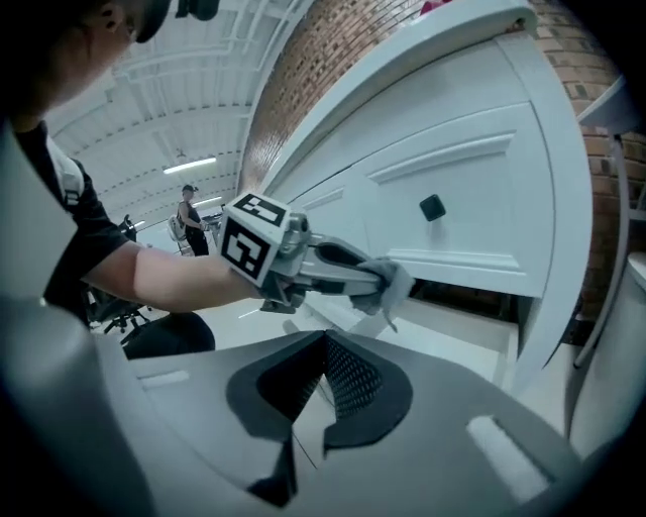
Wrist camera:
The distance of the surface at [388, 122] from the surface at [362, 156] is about 2.8 inches.
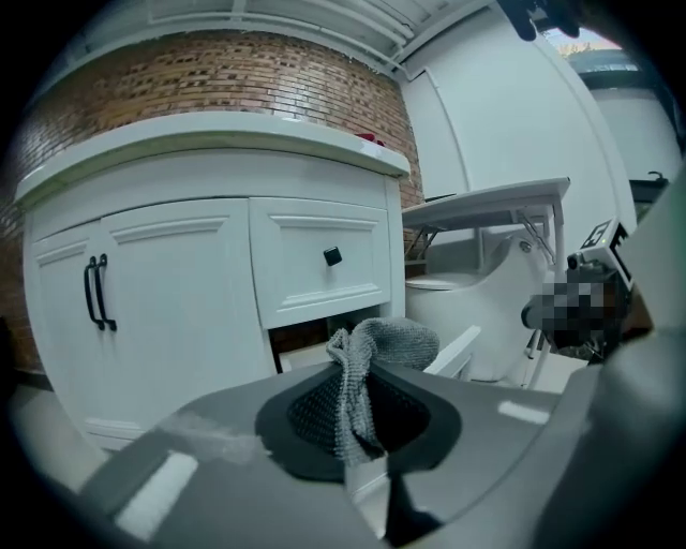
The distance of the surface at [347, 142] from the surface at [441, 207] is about 17.4 inches.
